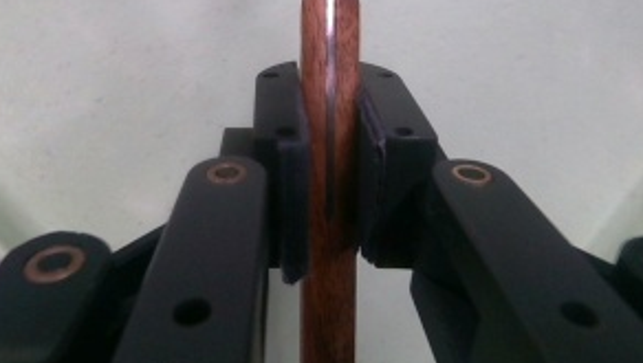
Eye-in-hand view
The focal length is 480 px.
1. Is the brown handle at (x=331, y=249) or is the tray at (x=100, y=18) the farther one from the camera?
the tray
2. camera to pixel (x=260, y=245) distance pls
approx. 0.066 m
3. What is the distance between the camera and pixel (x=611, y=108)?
approx. 0.166 m
